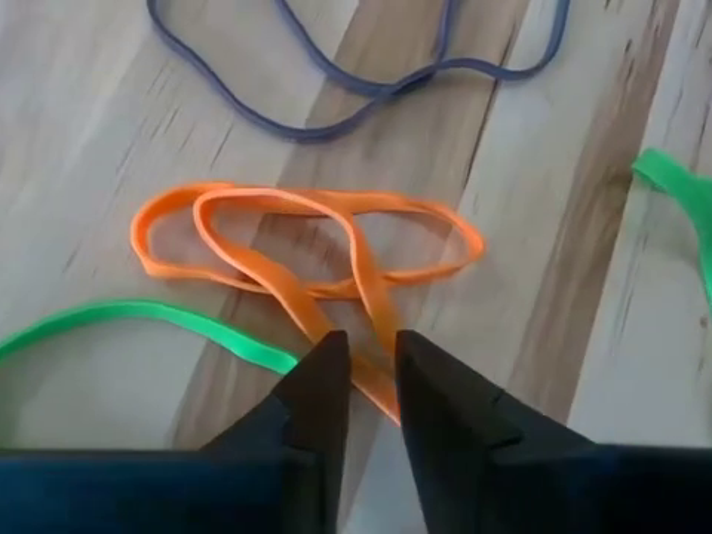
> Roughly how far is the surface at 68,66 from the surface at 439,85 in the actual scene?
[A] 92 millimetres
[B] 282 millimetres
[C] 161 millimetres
A
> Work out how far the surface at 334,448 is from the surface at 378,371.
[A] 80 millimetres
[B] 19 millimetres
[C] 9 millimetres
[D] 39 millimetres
D
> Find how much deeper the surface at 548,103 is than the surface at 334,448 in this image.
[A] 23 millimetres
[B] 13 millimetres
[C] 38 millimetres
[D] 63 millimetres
D
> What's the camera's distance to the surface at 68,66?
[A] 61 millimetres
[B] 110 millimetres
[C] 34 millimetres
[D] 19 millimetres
B
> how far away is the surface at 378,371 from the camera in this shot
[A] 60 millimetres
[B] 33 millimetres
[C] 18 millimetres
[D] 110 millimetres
D
